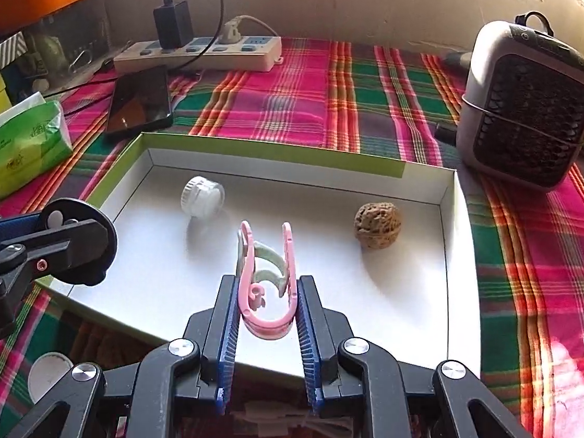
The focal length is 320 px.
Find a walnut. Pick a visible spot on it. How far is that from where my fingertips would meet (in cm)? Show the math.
Where the fingertips would meet: pixel (266, 293), depth ≈ 12.9 cm
Walnut: pixel (377, 223), depth ≈ 17.7 cm
Forward = object depth - fingertip depth = 17.7 - 12.9 = 4.8 cm
Right of the fingertips ≈ 6.4 cm
Down from the fingertips ≈ -2.6 cm
Distance = √(forward² + right² + down²) = √(4.8² + 6.4² + (-2.6)²) = 8.4 cm
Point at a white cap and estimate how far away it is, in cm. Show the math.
Location: (203, 197)
Edge pixels: (182, 190), (221, 206)
Size in the image = √((221 - 182)² + (206 - 190)²) = 42 px
Actual size ≈ 2.8 cm
Depth = focal length · actual size / size in the image = 320 · 2.8 / 42 = 21.3 cm
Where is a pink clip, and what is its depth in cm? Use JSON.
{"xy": [250, 291], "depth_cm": 11.2}
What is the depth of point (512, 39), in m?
0.151
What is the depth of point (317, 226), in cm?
20.9
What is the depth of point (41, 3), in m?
0.334
